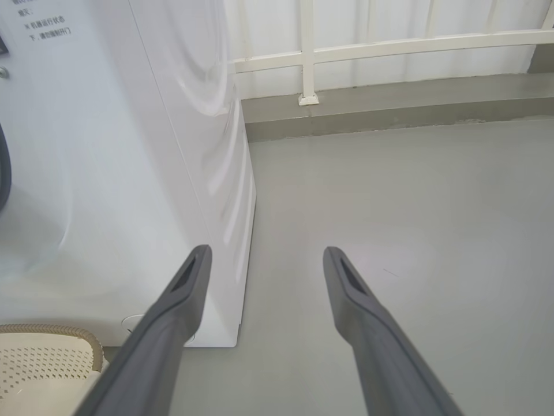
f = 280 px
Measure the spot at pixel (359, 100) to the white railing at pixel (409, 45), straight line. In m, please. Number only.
0.222
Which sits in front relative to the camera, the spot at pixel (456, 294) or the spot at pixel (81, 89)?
spot at pixel (81, 89)
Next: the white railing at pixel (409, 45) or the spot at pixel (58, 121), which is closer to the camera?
spot at pixel (58, 121)
